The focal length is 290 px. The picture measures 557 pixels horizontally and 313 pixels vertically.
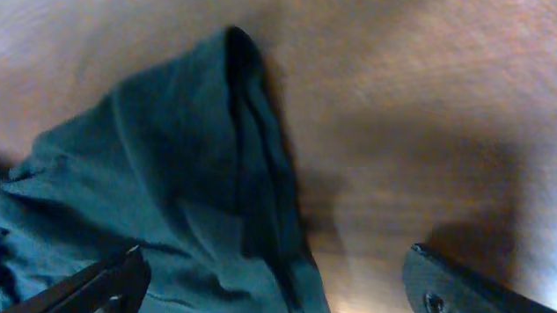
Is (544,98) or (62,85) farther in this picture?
(62,85)

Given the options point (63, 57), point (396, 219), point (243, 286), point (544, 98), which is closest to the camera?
point (544, 98)

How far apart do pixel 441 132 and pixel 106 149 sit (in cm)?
18.1

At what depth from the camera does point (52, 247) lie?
0.649 feet

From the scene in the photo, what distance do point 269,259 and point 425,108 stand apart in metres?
0.081

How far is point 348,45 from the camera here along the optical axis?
10.6cm

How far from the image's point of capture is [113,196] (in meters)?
0.180

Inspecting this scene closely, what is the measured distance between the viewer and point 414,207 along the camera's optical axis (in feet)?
0.321

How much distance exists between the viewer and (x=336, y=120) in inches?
4.35

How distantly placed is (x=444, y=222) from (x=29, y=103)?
350mm

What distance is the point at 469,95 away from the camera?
8.8cm

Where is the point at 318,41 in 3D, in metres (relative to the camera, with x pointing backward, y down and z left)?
(-0.112, -0.045, -0.016)

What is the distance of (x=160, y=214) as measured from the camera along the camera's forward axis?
0.135 meters

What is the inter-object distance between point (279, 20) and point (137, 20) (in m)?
0.105

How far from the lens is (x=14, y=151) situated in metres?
0.296

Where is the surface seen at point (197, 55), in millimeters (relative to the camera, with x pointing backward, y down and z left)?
(-130, -46, 37)

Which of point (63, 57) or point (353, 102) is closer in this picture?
point (353, 102)

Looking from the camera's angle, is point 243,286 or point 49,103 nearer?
point 243,286

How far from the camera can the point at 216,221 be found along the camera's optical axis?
12.4 cm

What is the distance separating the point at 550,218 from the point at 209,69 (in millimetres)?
129

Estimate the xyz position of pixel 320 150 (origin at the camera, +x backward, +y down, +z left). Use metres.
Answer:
(-0.114, -0.002, -0.017)

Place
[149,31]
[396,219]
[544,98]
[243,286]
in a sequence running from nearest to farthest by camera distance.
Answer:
[544,98] < [396,219] < [243,286] < [149,31]
